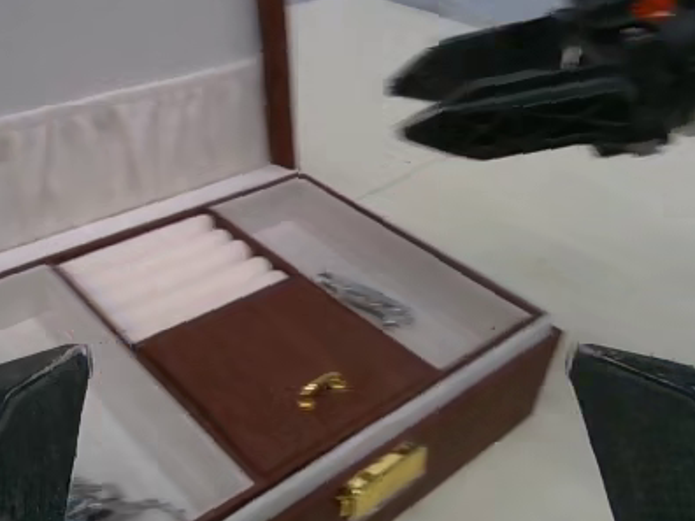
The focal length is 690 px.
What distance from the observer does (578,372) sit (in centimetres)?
9.8

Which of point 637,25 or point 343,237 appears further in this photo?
point 343,237

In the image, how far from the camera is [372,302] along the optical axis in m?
0.32

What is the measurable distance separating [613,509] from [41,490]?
0.238 feet

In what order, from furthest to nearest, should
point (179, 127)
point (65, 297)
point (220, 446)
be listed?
point (179, 127), point (65, 297), point (220, 446)

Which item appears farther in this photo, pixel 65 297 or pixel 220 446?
pixel 65 297

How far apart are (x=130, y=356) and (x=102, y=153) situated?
12.0 cm

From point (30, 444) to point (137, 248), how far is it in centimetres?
24.4

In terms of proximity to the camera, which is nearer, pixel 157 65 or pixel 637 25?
pixel 637 25

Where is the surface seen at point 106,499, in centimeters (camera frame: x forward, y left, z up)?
(21.5, 7.8, -7.8)

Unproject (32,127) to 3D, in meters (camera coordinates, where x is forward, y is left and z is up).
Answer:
(0.295, 0.139, 0.059)

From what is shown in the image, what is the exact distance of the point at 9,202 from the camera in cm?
29.4

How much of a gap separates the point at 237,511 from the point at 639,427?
0.14 metres

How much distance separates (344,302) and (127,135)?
0.13 meters

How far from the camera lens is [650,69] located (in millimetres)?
249

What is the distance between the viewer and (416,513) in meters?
0.27

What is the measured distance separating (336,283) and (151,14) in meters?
0.15

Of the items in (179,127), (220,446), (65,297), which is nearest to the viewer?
(220,446)

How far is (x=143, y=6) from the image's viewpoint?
321 mm

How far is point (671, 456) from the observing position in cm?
7.9

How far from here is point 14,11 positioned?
0.28 m

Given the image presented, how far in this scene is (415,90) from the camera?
0.33 metres

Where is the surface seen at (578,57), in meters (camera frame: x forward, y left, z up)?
(0.273, -0.085, 0.075)
